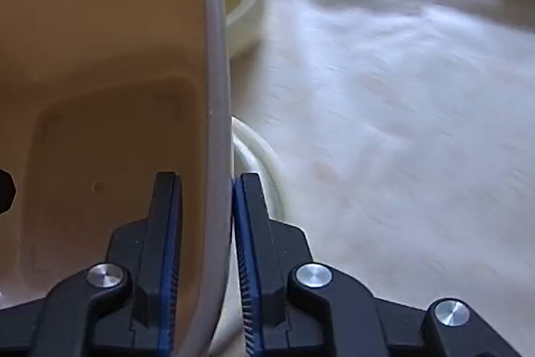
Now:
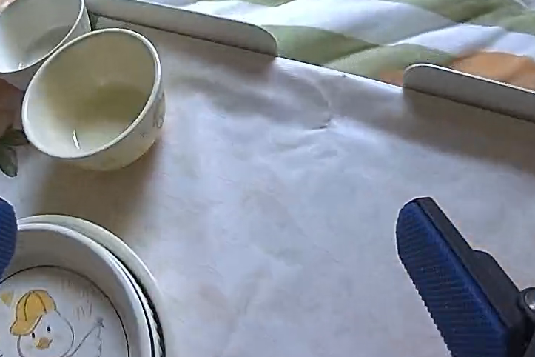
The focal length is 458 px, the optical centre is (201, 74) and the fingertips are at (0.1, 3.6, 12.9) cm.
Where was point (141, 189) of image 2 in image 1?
[249, 82]
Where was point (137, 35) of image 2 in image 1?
out of view
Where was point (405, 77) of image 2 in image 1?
out of view
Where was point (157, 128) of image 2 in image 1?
[259, 27]
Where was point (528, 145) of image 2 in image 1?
out of view
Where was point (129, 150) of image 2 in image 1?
[233, 46]
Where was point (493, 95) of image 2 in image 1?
out of view
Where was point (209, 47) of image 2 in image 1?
out of view
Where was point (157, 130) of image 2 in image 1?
[259, 29]
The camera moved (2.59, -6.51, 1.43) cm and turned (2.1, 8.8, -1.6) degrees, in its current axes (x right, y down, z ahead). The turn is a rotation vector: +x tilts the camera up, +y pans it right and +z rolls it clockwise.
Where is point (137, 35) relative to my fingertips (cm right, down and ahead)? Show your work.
In image 1: out of view, so can't triangulate
Depth ≈ 34.0 cm
Right of the camera = (x - centre x) * depth / focal length = (137 - 201) * 34.0 / 458 = -4.8 cm
Down from the camera = (y - centre y) * depth / focal length = (35 - 74) * 34.0 / 458 = -2.9 cm
From the fingertips = (right, down, depth) - fingertips = (-4.8, -2.9, 34.0) - (0.1, 3.6, 12.9) = (-4.9, -6.5, 21.1) cm
If I closed now, would that point be between the fingertips? no
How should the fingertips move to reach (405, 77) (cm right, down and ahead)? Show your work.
In image 1: out of view, so can't triangulate
Depth ≈ 30.0 cm
Right of the camera ≈ 14.4 cm
Down from the camera ≈ 0.2 cm
From the fingertips = (right, down, depth) - fingertips = (14.4, 0.2, 30.0) - (0.1, 3.6, 12.9) = (14.3, -3.4, 17.1) cm
If I closed now, would that point be between the fingertips? no
